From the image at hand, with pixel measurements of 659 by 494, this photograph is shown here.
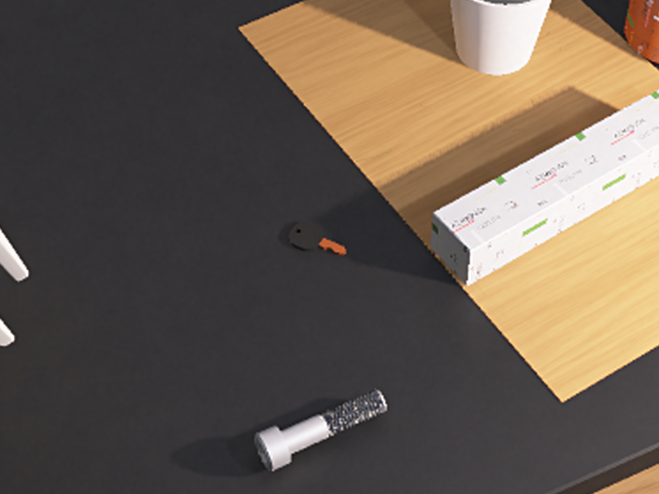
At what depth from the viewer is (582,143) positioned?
1.016 m

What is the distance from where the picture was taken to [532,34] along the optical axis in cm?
108.6

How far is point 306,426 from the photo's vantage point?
0.895 meters

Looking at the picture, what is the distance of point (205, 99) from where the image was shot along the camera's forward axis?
3.610 feet

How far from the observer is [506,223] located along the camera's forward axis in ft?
3.182

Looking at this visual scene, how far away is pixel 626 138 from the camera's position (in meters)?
1.019

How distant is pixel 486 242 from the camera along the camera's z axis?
0.960m

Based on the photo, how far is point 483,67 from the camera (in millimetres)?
1111

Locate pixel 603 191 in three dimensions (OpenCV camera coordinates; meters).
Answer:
(0.196, -0.040, 1.011)

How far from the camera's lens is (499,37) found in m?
1.075
